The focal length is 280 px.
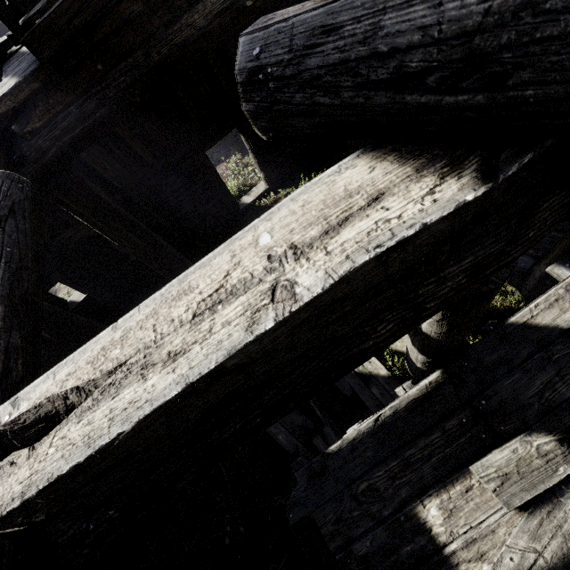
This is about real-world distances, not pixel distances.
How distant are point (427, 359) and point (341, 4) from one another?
347 centimetres

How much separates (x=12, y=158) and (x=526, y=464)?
6.34m

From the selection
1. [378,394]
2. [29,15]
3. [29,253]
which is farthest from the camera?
[378,394]

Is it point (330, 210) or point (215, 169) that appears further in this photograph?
point (215, 169)

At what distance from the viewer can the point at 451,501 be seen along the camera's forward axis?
279cm

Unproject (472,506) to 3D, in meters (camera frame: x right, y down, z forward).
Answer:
(1.80, 2.12, 2.73)

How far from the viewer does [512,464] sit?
8.76 ft

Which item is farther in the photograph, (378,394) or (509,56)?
(378,394)

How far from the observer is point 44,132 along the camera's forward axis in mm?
3344

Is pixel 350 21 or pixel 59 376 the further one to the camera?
pixel 59 376

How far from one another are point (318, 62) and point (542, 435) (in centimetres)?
364

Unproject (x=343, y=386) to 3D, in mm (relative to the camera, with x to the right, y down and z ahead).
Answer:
(1147, 2004, 5602)

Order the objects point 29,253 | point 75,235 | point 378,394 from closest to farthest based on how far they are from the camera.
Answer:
point 29,253 < point 378,394 < point 75,235

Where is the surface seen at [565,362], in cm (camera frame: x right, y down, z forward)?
(287, 80, 292)

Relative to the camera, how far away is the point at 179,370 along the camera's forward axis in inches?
35.1

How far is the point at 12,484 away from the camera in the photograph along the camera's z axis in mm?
911

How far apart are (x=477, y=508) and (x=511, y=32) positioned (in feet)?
12.0

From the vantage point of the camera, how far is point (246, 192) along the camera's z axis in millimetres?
9586

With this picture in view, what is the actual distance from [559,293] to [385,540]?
3217 millimetres

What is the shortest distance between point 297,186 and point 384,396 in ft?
21.2

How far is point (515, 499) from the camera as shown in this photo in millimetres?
2547

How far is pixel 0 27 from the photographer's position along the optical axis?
10.3m

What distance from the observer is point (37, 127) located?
3.30 m
